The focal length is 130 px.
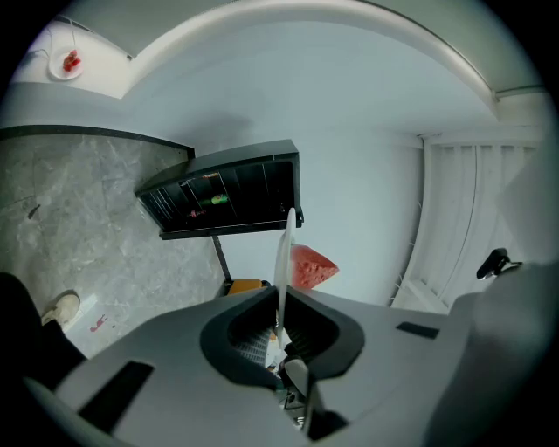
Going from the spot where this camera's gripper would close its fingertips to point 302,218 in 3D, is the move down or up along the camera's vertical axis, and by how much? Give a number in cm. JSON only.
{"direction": "up", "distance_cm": 8.0}

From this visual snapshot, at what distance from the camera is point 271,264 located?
4.826 feet

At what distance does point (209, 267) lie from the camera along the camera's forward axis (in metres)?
1.308

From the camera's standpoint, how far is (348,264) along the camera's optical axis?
1.437 meters

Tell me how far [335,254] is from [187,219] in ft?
4.752

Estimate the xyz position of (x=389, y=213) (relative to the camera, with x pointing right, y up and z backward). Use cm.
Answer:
(120.7, 11.2, -121.7)

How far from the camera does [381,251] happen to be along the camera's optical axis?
136.6cm

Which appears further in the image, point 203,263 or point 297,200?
point 203,263

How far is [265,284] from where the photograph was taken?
1559 millimetres

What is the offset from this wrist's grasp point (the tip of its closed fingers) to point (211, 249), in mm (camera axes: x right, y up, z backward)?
(-779, -238, -1268)

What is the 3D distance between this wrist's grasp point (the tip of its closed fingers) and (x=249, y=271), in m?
1.559

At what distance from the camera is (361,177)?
3.719 feet

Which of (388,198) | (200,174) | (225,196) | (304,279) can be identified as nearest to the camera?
(304,279)

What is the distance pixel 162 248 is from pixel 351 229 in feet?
5.647

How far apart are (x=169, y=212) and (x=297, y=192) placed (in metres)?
0.864

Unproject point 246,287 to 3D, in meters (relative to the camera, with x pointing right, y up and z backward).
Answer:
(-0.409, -0.787, -1.496)

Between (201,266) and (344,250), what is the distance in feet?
5.047

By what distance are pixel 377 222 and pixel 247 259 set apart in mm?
1524

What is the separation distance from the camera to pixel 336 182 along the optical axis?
1.166m

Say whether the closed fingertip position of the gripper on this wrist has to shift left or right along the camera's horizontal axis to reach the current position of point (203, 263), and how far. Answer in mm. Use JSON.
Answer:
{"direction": "left", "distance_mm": 800}

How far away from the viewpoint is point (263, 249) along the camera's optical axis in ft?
4.583

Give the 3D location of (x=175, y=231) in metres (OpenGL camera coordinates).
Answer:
(-0.708, -0.056, -0.752)

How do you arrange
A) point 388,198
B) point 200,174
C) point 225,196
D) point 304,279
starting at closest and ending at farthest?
point 304,279, point 200,174, point 225,196, point 388,198

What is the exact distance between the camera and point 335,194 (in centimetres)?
120.1

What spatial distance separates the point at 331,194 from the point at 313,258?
1.203 m

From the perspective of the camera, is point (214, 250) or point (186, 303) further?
point (214, 250)

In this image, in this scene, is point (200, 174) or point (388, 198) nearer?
point (200, 174)
